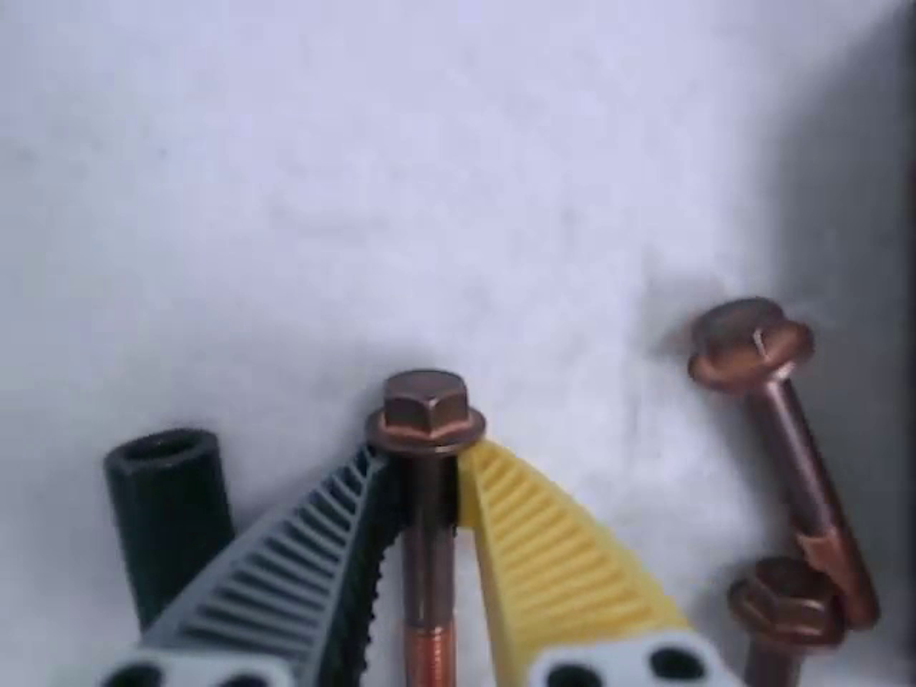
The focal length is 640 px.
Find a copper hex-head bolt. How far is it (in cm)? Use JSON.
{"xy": [783, 604], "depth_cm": 12.2}
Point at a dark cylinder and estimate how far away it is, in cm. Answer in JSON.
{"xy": [166, 490], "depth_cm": 11.3}
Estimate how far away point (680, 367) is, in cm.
12.8
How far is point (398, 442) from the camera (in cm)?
11.1
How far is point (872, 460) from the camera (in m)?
0.13
